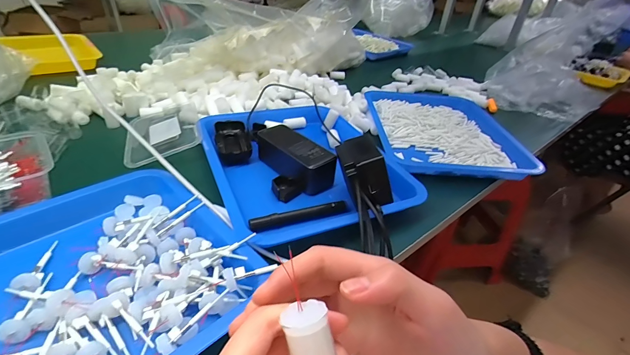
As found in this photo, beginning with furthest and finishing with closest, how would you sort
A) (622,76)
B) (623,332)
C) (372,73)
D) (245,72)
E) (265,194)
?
(623,332)
(622,76)
(372,73)
(245,72)
(265,194)

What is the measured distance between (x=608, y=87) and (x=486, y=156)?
3.027ft

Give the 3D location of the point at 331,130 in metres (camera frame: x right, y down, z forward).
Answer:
(0.030, -0.087, 0.595)

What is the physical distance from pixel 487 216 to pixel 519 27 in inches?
30.40

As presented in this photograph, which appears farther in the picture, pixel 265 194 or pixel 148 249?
pixel 265 194

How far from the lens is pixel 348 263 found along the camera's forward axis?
181mm

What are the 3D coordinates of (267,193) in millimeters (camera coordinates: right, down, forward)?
(-67, 22, 452)

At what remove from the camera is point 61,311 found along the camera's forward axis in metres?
0.267

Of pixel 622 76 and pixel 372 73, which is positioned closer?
pixel 372 73

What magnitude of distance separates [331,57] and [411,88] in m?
0.226

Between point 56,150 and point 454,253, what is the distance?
1296 mm

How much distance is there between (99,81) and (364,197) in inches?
22.17

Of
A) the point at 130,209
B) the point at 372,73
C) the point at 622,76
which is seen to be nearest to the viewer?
the point at 130,209

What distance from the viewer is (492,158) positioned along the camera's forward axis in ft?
1.898

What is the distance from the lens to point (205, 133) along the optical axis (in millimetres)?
509

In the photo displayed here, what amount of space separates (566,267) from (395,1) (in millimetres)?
1331

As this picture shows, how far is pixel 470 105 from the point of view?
29.58 inches

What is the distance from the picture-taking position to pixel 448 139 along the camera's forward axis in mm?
619

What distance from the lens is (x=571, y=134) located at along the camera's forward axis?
1444 mm

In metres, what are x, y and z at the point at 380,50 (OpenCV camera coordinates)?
(0.230, -0.447, 1.137)

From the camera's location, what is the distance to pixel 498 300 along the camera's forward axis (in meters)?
1.298

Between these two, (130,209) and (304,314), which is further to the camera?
(130,209)

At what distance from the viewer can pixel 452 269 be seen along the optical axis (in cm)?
131.0
